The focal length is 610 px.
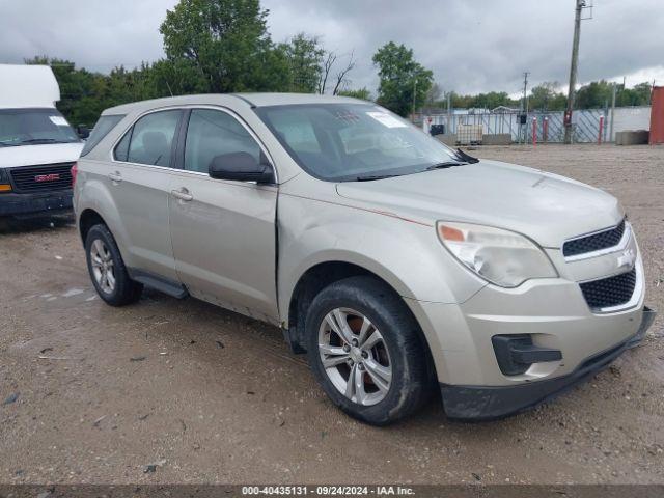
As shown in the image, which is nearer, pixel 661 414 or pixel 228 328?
pixel 661 414

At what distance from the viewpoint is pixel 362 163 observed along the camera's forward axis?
392cm

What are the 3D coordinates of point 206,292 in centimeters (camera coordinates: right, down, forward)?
(-89, 31, 436)

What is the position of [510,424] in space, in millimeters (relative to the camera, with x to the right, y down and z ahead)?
(974, 957, 3346)

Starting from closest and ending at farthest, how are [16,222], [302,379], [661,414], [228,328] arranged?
[661,414]
[302,379]
[228,328]
[16,222]

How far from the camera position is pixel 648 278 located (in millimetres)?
5648

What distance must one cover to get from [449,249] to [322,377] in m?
1.14

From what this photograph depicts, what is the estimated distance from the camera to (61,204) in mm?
9930

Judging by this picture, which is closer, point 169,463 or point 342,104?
point 169,463

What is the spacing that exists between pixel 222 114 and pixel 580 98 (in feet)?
259

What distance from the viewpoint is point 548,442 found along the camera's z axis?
3160mm

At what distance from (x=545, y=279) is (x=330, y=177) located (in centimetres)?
139

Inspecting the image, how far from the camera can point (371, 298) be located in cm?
311

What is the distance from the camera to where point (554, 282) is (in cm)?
279

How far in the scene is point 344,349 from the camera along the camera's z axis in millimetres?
3348

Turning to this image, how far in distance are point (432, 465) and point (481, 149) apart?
98.9 feet

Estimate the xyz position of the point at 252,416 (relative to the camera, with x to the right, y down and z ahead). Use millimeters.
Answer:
(-457, 964, 3537)

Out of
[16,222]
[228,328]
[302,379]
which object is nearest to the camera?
[302,379]

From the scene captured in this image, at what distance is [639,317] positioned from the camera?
10.4ft

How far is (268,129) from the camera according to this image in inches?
154

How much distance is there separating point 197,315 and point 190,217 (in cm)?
134

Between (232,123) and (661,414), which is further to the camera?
(232,123)

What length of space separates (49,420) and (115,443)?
0.56 m
